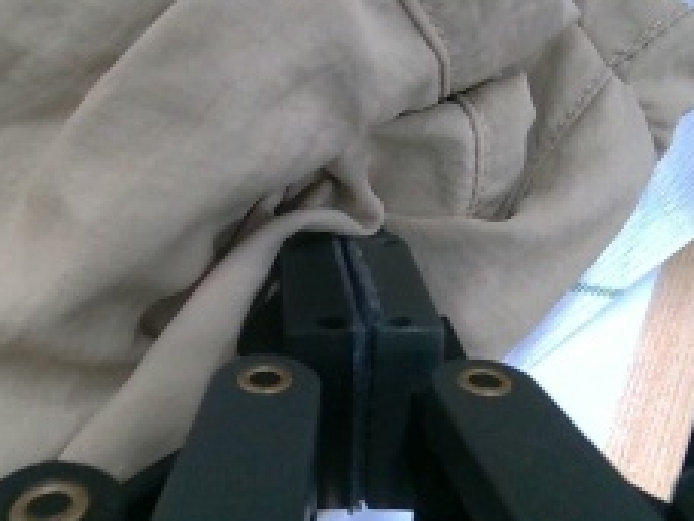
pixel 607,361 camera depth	14.8 centimeters
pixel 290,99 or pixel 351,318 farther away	Pixel 290,99
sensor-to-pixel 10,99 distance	10.8 centimeters
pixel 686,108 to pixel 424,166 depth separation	2.1 centimeters
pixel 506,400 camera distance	7.0 centimeters
